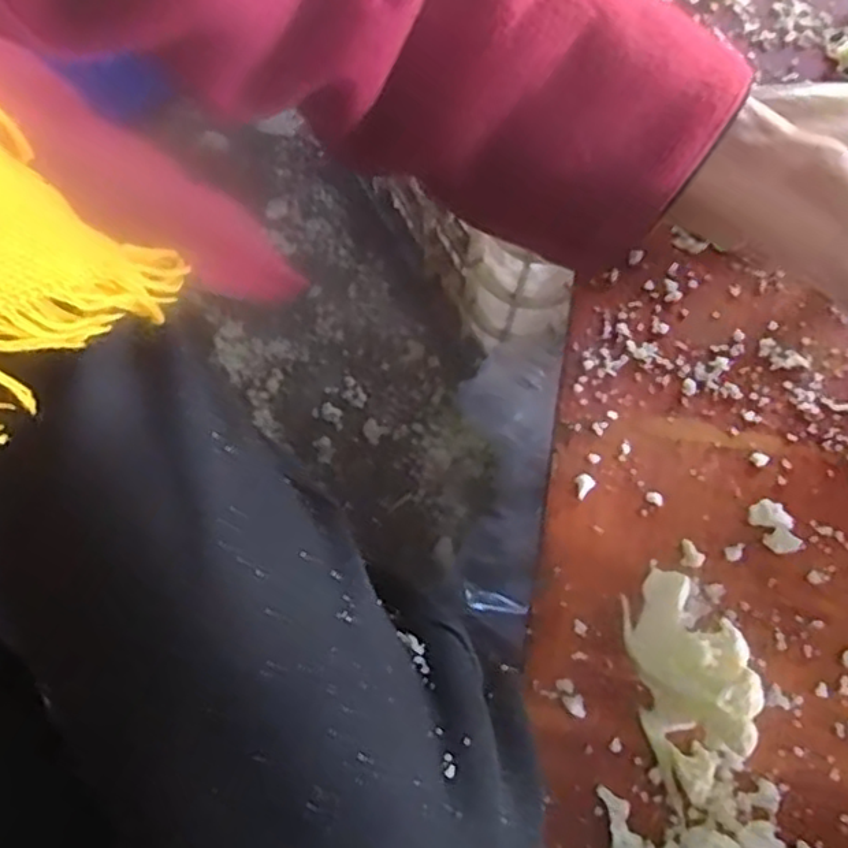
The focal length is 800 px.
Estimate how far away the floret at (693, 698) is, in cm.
28.1
